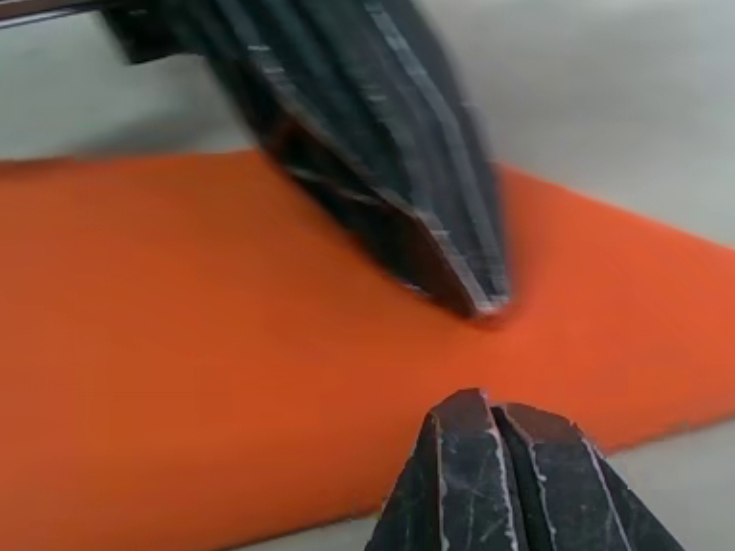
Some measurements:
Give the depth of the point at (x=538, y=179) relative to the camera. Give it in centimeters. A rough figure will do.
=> Around 13cm.
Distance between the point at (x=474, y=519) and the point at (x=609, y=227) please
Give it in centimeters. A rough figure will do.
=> Around 7cm.
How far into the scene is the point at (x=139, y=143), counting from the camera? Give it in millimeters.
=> Around 134mm.
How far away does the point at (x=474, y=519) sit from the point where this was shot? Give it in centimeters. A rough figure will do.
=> Around 7cm.
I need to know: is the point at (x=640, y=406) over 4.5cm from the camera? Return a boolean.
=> True
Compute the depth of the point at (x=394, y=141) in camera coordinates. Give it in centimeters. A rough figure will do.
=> Around 11cm.
